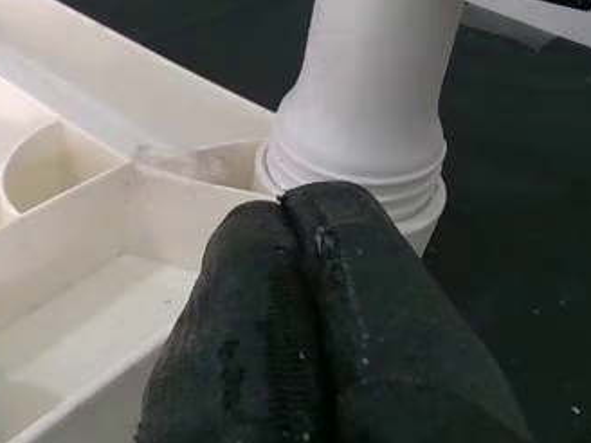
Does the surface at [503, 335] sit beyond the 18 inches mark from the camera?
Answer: no
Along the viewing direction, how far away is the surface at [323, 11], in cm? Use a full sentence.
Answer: Measured from the camera, the surface at [323, 11] is 17.4 centimeters away.
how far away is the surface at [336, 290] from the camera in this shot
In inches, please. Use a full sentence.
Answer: The camera sees the surface at [336, 290] at a depth of 2.8 inches.
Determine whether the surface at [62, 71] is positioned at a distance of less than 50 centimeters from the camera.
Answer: yes
